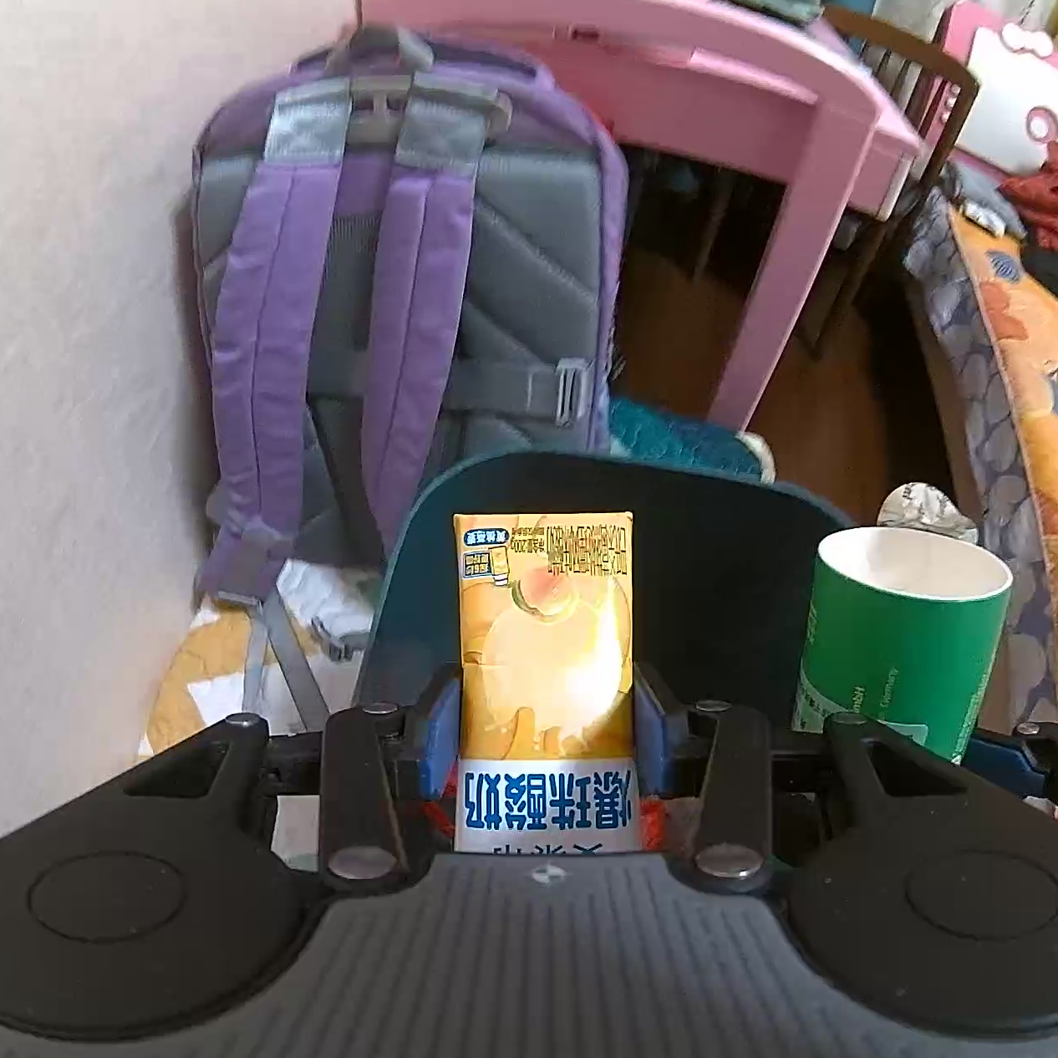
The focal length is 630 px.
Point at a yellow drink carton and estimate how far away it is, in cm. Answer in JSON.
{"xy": [545, 633], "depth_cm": 12.8}
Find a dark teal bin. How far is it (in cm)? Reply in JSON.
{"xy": [729, 549], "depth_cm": 31.8}
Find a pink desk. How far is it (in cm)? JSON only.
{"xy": [720, 114], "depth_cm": 46.4}
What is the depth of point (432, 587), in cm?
29.0
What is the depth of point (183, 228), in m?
0.369
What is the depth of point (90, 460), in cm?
35.0
